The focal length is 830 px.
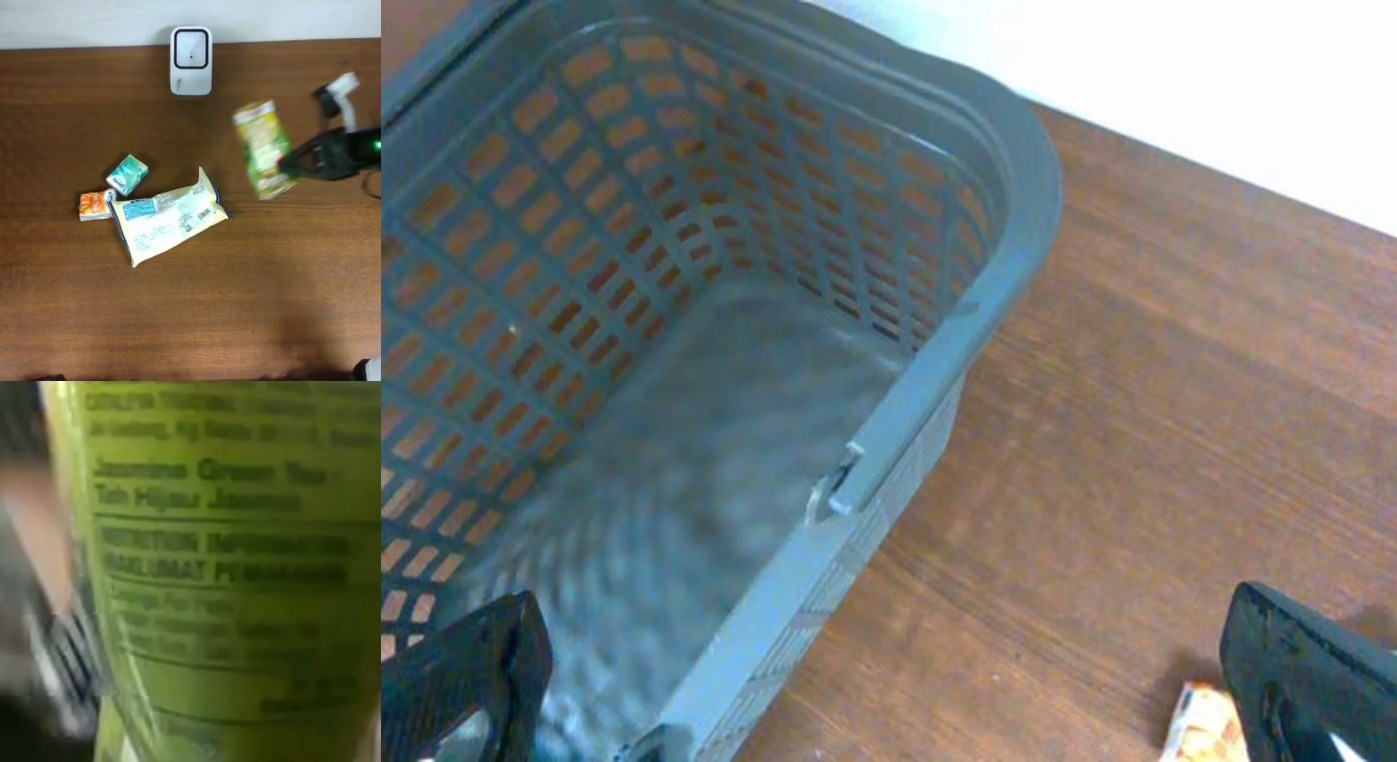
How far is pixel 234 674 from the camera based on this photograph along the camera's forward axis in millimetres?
71

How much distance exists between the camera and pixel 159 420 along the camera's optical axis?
72mm

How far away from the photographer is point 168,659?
0.07 m

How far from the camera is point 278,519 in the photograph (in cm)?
7.0

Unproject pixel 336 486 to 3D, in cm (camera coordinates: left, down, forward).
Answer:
(-1.3, -0.7, 7.2)

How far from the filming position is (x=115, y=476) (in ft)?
0.24

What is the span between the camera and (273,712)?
0.232 ft

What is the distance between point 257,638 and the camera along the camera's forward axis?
70mm

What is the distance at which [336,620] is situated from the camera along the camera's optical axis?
0.07 meters

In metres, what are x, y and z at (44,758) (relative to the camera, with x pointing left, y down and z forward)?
(0.095, 0.122, 0.543)

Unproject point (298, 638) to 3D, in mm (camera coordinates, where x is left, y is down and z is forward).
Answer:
(-9, 6, 71)

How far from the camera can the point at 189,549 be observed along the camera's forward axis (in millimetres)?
71
